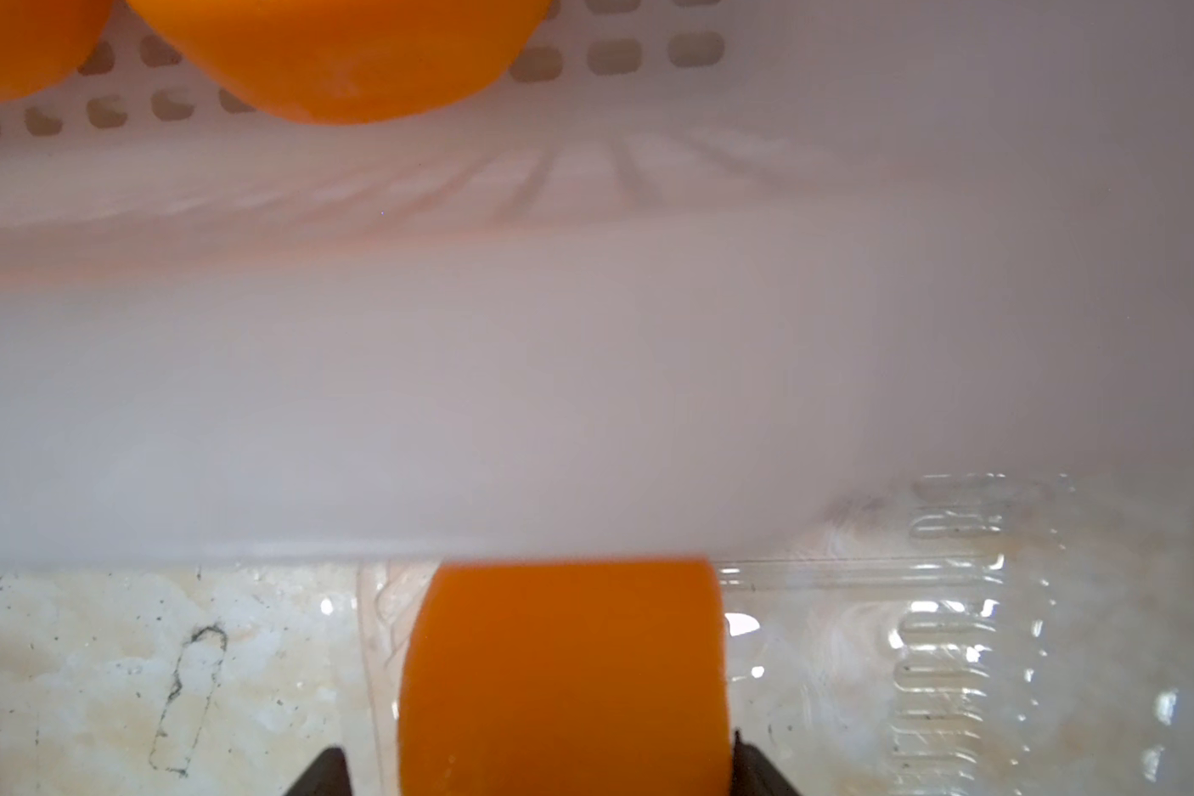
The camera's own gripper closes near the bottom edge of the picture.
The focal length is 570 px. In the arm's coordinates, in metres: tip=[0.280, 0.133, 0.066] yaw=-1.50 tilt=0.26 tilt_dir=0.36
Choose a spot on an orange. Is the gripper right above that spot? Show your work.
Orange: at (563, 720)
Where the gripper would land: (534, 789)
Offset right in the picture ~ 0.005 m
Offset up in the picture ~ 0.015 m
Picture right, in the arm's axes = (cos(yaw), sin(yaw)) = (cos(-1.50), sin(-1.50)) = (0.071, -0.997)
Picture up, in the arm's axes = (-sin(yaw), cos(yaw)) = (0.997, 0.071)
Move = offset right * picture right + offset up * picture up = 0.005 * (0.071, -0.997) + 0.015 * (0.997, 0.071) = (0.015, -0.004) m
Goal = tip + move = (0.280, 0.133) + (0.015, -0.004) = (0.295, 0.129) m
Distance to move = sqrt(0.015**2 + (-0.004)**2) = 0.016 m
Lined up (within 0.02 m)? 0.016 < 0.02, so yes
